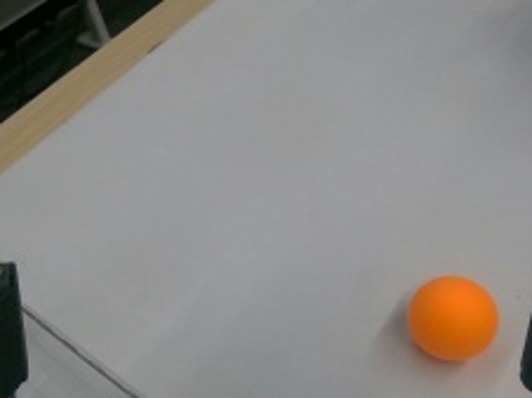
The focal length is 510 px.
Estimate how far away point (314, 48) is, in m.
0.45
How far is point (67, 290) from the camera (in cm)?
33.0
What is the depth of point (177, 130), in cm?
41.2
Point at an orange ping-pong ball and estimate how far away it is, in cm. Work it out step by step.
Pixel: (450, 307)
Endpoints: (408, 319), (497, 319)
Span in the image = 497 - 408 = 89 px
Actual span ~ 3.9 cm
Distance = focal length * actual span / span in the image = 510 * 3.9 / 89 = 22.3 cm
